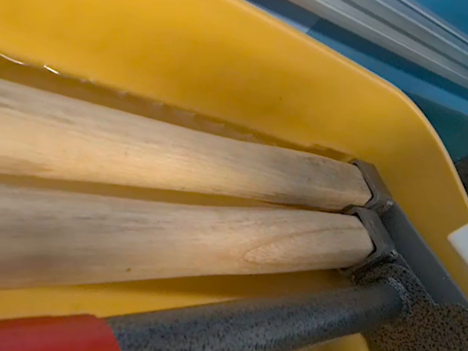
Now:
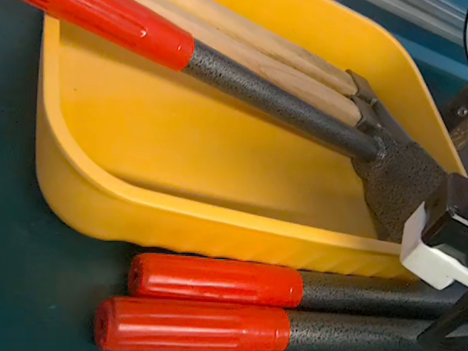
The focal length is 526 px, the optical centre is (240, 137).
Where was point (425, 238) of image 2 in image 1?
moved
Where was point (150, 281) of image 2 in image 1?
out of view
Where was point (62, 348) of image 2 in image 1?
out of view
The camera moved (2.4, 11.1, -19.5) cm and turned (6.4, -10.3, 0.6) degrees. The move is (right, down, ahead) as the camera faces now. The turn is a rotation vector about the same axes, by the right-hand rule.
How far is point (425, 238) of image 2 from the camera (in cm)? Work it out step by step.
Same point in image 1: it moved, so can't triangulate
Depth by eye ≈ 24.9 cm
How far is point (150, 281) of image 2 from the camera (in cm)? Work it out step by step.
Same point in image 1: out of view, so can't triangulate
Depth by eye ≈ 27.8 cm
